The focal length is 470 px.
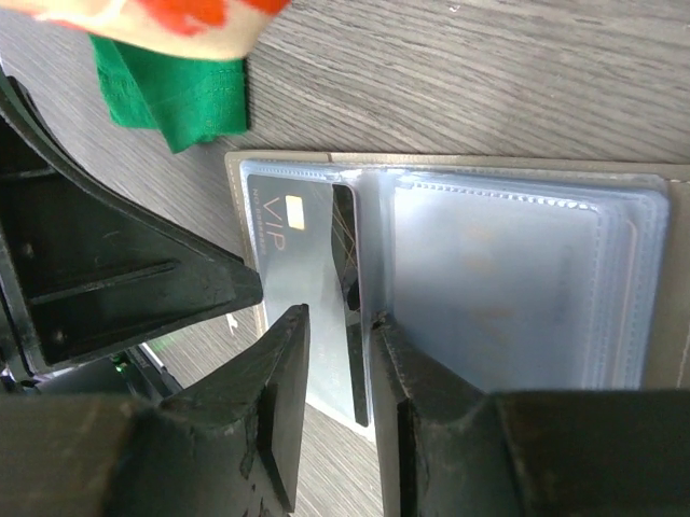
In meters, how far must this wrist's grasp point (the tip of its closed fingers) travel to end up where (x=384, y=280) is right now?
0.023

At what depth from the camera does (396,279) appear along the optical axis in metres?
0.132

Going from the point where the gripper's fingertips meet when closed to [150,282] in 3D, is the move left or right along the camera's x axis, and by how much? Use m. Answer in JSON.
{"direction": "left", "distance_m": 0.068}

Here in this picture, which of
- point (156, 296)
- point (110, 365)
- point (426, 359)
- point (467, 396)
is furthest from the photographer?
point (110, 365)

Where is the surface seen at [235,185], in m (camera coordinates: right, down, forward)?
(-0.045, -0.030, 0.194)

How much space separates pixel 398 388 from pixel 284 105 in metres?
0.113

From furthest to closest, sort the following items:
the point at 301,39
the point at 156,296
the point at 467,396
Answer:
the point at 156,296, the point at 301,39, the point at 467,396

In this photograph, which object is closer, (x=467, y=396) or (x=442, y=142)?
(x=467, y=396)

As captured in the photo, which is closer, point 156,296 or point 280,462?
point 280,462

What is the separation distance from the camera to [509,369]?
11.3 cm

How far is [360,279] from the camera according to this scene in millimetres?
142

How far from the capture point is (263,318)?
201 millimetres

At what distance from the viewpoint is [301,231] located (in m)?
0.160

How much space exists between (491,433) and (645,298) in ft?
0.247

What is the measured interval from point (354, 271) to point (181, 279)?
70 millimetres

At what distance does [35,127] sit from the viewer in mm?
143

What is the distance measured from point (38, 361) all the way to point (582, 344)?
153mm

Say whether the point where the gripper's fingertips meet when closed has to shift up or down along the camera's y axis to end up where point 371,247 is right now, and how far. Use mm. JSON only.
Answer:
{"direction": "up", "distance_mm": 23}

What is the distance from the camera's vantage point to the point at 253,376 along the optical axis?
0.292ft

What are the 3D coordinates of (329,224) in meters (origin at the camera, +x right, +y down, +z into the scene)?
(-0.005, -0.011, 0.148)

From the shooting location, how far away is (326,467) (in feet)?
0.706

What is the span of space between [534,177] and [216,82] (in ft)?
0.380

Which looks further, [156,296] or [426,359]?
[156,296]

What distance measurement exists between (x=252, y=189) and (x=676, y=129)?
130 millimetres

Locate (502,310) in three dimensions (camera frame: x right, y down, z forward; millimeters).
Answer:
(38, 12, 111)

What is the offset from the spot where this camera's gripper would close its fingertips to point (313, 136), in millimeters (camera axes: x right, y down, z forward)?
(-8, -61, 7)

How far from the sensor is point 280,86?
159 mm
